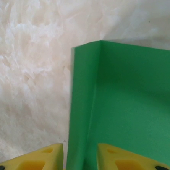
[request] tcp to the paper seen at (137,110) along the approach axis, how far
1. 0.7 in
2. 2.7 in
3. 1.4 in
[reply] 3. 1.4 in
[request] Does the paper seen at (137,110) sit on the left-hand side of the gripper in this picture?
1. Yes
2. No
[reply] 2. No
